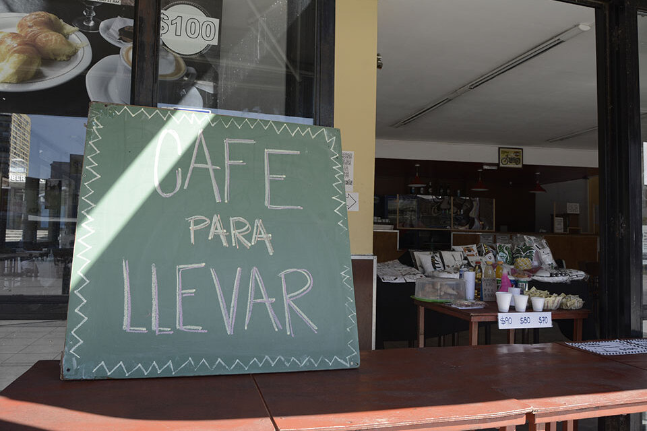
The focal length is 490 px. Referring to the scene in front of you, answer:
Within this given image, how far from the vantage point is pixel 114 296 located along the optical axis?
125 cm

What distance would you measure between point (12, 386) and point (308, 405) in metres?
0.71

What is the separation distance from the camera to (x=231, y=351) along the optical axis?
1310 mm

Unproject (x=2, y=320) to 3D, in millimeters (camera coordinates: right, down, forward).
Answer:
(-2051, 669, 3137)

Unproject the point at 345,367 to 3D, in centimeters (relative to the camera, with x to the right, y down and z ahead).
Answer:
(6, 43, 140)

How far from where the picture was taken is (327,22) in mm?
1815

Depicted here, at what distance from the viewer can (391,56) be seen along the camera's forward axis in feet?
16.6

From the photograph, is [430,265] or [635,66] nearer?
[635,66]

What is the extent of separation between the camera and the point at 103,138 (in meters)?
1.35

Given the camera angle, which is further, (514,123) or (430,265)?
(514,123)

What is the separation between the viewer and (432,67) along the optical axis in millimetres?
5359

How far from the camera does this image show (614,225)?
225cm

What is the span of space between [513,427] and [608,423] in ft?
4.08

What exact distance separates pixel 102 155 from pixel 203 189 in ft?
0.92

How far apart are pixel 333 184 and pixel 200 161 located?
408 mm

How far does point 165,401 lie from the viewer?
111 centimetres

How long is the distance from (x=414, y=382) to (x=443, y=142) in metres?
8.67

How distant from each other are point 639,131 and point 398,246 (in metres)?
9.10

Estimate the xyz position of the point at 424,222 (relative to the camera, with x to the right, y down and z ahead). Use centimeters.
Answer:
(247, 17, 1196)

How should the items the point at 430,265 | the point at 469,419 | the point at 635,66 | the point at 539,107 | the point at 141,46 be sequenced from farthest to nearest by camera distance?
the point at 539,107
the point at 430,265
the point at 635,66
the point at 141,46
the point at 469,419

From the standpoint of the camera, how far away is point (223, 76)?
1936mm

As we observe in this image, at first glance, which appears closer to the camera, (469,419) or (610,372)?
(469,419)

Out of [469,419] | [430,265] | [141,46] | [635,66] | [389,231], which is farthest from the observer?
[389,231]
